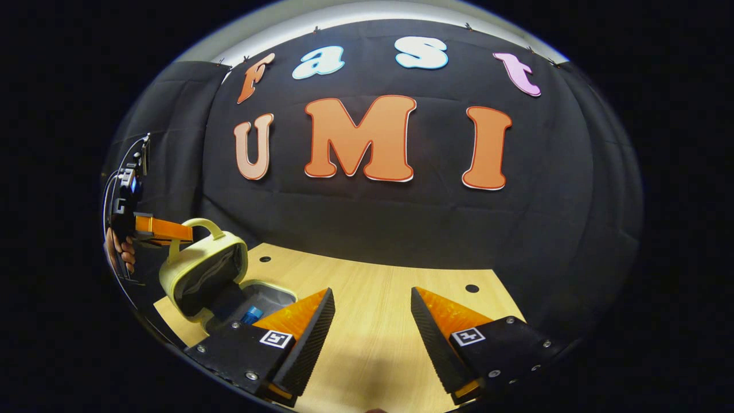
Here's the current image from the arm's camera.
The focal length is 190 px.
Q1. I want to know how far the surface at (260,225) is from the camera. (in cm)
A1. Roughly 75.2 centimetres.

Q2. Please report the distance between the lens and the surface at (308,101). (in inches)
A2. Roughly 20.3 inches.

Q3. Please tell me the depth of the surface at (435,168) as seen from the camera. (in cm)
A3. Roughly 50.7 centimetres.

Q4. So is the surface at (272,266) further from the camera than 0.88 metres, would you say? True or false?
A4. False.

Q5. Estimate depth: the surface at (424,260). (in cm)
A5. Roughly 64.3 centimetres.

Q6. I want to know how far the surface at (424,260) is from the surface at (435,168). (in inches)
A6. Roughly 14.7 inches.

